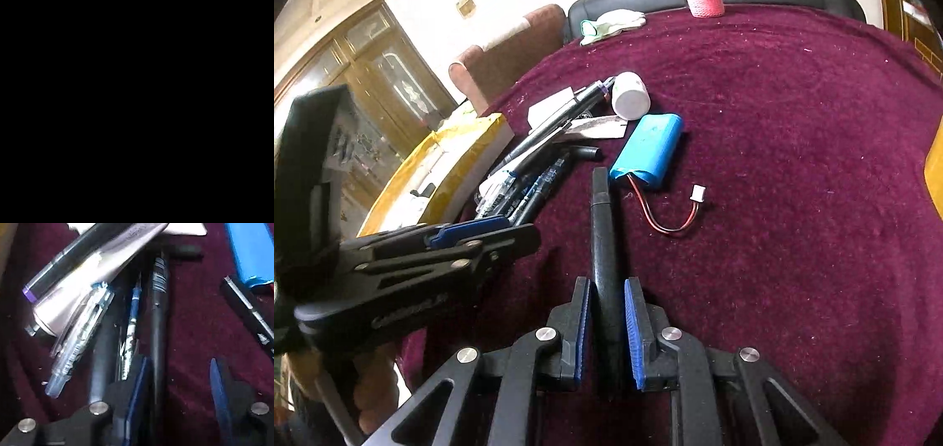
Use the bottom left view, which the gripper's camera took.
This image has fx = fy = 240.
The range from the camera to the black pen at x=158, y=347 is 5.3 inches.
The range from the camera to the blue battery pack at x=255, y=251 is 5.9 inches.
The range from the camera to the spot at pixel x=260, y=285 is 5.6 inches.
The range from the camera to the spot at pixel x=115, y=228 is 5.9 inches.
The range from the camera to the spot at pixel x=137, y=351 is 5.3 inches.
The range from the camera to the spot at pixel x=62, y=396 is 5.1 inches.
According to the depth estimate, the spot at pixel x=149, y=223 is 5.7 inches from the camera.
